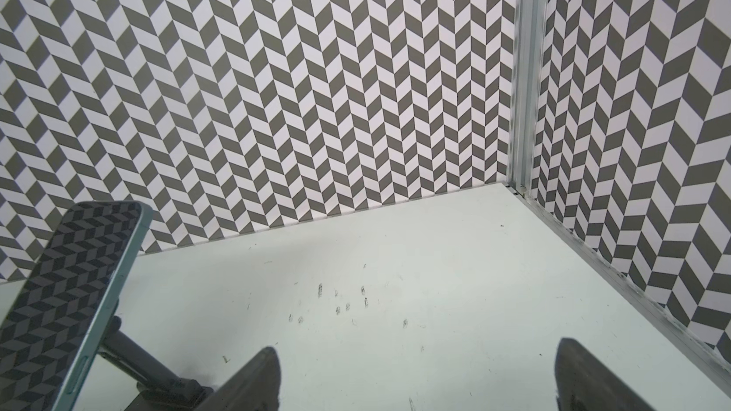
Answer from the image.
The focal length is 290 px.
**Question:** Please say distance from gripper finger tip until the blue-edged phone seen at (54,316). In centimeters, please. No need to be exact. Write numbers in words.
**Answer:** twenty-two centimetres

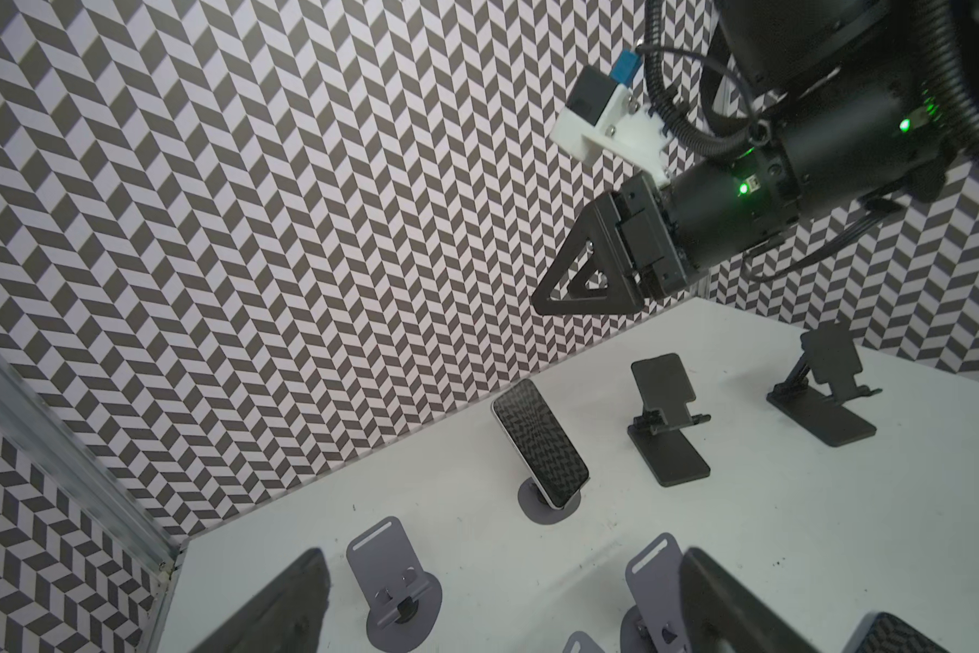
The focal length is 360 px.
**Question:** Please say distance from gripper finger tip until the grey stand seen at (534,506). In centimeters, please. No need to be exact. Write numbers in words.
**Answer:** forty-two centimetres

